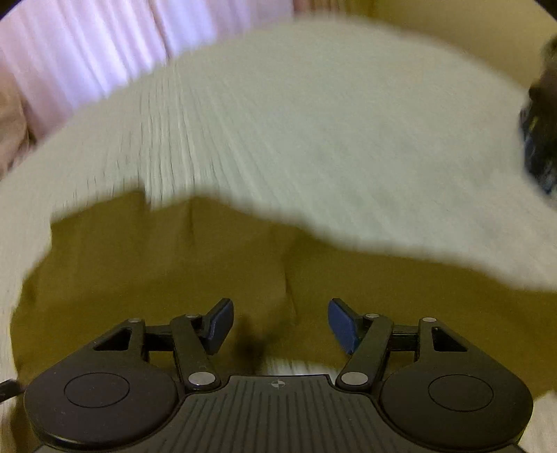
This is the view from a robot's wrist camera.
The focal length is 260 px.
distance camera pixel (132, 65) 80.9 cm
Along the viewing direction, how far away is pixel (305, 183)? 22.0 cm
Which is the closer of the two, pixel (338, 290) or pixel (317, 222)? Pixel (338, 290)
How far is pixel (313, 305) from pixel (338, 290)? 1.9 cm
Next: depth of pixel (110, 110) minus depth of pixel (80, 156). 13.8 cm
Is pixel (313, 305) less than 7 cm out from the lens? No
